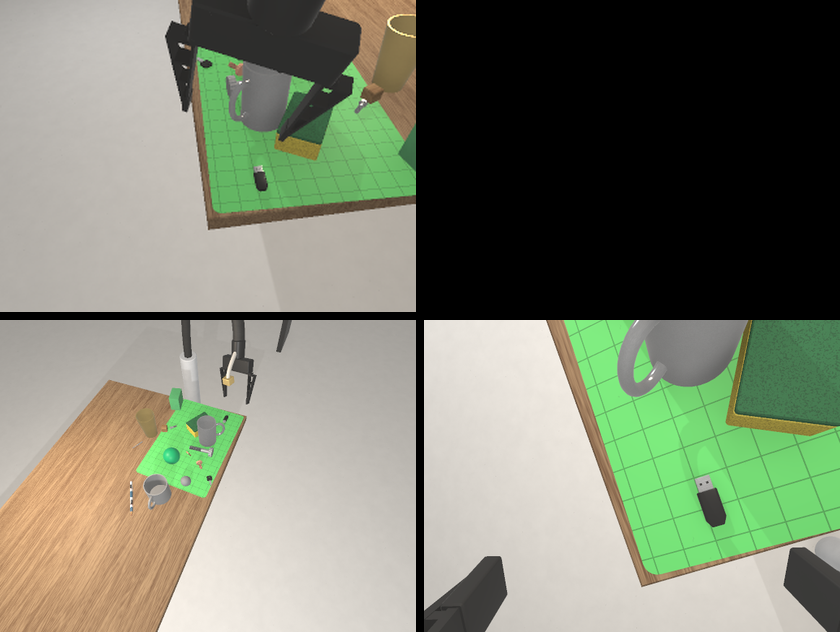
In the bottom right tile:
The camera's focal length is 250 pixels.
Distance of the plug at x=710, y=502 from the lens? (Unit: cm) 20.2
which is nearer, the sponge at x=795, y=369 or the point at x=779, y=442 sponge at x=795, y=369
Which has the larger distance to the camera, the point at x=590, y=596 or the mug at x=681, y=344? point at x=590, y=596
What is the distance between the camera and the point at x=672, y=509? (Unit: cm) 21.6
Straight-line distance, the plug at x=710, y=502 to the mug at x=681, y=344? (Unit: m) 0.118
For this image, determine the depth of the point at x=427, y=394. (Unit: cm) 107.3
